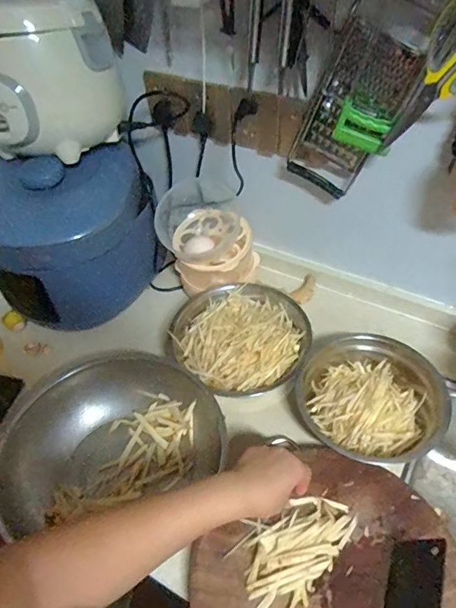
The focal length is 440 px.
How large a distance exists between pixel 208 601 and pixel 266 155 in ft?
2.105

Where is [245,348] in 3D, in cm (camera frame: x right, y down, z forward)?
(2.6, 7.0, 67.2)

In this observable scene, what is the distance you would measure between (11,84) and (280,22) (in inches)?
14.50

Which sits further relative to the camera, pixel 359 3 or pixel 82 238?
pixel 82 238

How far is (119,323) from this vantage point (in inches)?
33.28

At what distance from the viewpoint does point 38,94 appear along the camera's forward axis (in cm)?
64.4

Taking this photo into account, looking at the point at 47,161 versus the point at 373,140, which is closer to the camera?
the point at 373,140

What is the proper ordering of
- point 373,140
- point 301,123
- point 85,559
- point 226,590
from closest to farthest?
point 85,559 < point 226,590 < point 373,140 < point 301,123

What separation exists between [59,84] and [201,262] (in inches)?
12.94

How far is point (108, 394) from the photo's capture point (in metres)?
0.688

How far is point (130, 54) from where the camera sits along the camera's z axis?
742 millimetres

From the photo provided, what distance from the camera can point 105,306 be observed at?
2.689 ft

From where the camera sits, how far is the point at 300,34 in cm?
57.9

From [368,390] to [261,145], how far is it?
16.42 inches

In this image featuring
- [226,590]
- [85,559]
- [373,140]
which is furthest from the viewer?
[373,140]

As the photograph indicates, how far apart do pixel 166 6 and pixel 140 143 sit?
9.32 inches

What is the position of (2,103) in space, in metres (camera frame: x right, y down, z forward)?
(-0.312, -0.276, 0.626)

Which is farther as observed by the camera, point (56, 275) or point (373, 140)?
point (56, 275)

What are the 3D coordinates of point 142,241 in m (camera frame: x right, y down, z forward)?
(-0.151, -0.110, 0.784)

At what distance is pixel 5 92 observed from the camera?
62.2cm

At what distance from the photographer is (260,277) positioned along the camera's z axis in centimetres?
85.6

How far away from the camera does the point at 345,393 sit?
0.643m

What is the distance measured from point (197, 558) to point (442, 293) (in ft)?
1.928
